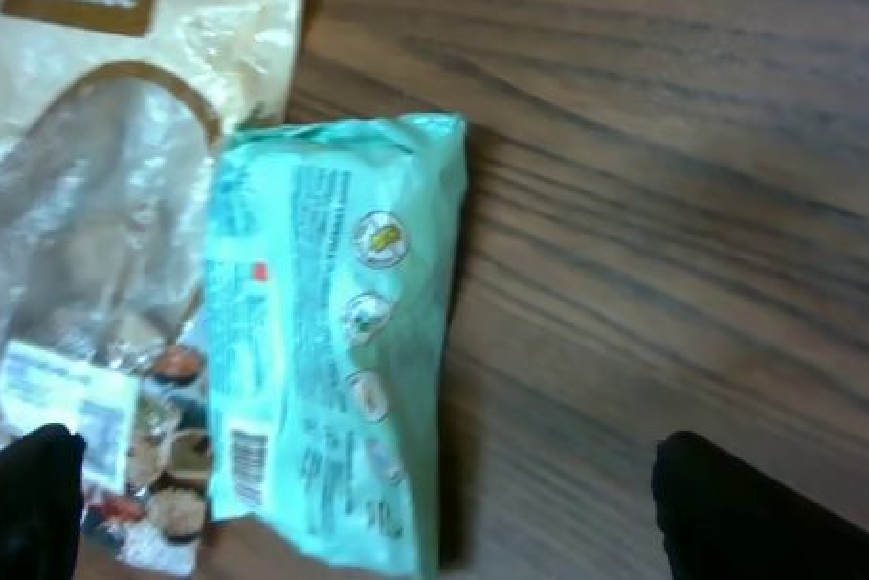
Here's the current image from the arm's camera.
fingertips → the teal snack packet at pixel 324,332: 2 inches
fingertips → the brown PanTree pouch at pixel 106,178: 6 inches
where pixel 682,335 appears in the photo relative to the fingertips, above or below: above
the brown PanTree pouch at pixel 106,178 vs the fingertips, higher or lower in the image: higher
